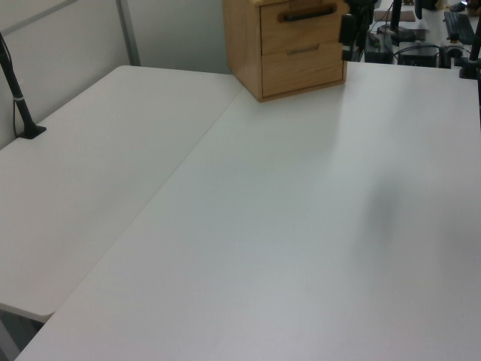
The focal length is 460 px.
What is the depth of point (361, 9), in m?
0.972
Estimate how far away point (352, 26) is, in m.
0.948
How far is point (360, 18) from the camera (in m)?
0.980
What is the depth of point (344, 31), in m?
0.960
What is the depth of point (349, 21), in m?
0.946
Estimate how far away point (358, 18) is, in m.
0.968
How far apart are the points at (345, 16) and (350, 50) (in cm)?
7.8
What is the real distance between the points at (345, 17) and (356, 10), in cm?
3.4
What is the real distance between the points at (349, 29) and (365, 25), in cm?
10.8
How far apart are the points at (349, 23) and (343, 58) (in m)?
0.084
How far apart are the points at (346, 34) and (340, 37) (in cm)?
3.3
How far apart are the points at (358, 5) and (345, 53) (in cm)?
10.1
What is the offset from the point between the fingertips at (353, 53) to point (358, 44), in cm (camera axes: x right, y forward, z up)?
1.9, 2.9, 2.7
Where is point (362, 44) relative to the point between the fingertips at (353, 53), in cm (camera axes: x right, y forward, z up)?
2.7, 2.4, 2.6
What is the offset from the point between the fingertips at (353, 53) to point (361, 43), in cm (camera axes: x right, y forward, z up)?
2.3, 2.4, 3.0
